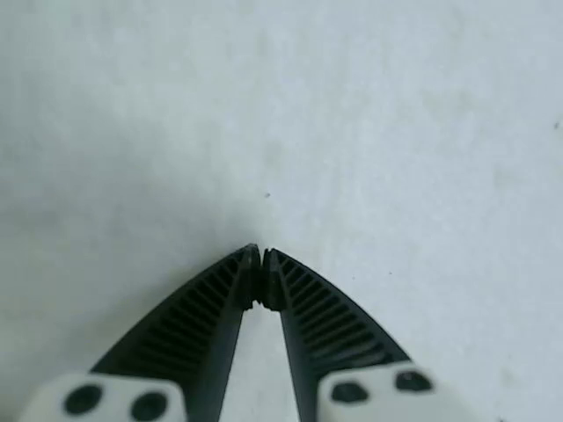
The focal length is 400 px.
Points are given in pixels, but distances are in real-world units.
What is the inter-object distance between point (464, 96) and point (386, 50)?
0.043 m

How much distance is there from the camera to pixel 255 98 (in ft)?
0.471

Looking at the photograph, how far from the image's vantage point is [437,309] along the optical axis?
0.606 feet

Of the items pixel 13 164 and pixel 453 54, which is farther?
pixel 453 54

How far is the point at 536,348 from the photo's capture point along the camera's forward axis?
8.25 inches

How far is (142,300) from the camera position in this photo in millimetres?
137

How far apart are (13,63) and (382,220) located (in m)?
0.141

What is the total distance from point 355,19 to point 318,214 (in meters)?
0.076

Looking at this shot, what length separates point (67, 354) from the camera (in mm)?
131

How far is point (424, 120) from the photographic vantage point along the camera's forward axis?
169 mm

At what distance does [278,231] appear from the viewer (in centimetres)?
15.2

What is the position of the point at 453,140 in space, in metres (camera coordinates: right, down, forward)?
(0.072, -0.031, 0.175)

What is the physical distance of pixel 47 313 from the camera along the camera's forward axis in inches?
5.04

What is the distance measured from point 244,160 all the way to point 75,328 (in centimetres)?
8.0

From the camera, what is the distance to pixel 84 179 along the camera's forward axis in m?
0.128

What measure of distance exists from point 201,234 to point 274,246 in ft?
0.091

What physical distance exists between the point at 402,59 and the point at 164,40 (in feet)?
0.302

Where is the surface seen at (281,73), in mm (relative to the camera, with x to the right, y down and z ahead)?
(-3, -51, 146)

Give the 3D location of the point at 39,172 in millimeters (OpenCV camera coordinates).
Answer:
(-78, -12, 124)
